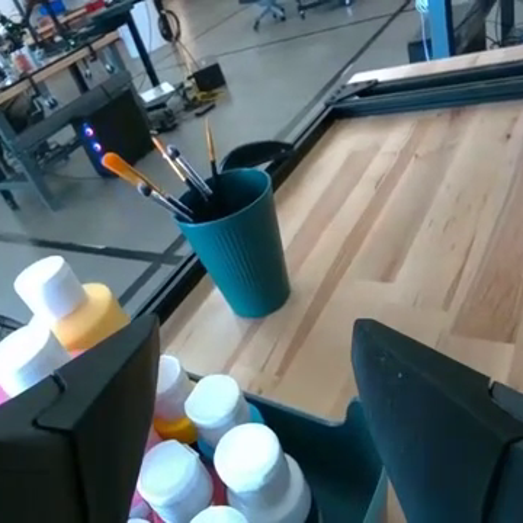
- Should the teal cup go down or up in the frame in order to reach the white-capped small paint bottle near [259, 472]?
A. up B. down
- B. down
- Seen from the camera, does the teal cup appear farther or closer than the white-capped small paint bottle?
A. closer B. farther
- B. farther
